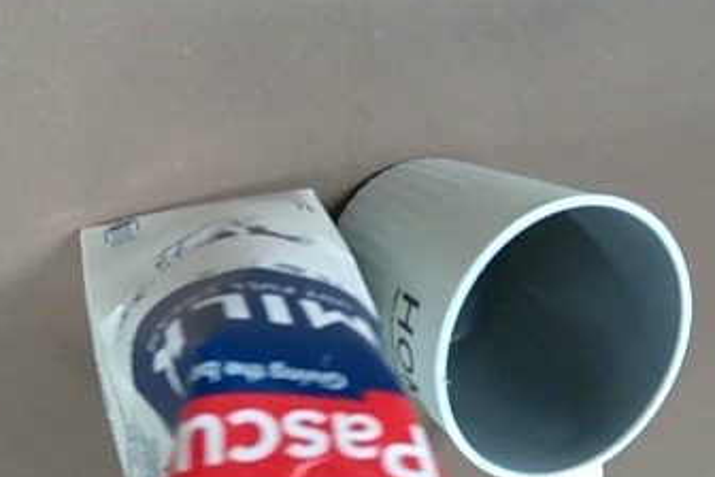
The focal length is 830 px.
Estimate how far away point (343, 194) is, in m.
0.285
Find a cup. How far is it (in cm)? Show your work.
Position in the image: (533, 299)
Edge pixels: (368, 182), (654, 411)
Span in pixels = sqrt((654 - 368)^2 + (411 - 182)^2) = 366 px
Actual span ≈ 11.7 cm
Depth = focal length * actual span / span in pixels = 830 * 11.7 / 366 = 26.5 cm
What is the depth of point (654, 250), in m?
0.228
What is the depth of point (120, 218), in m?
0.260
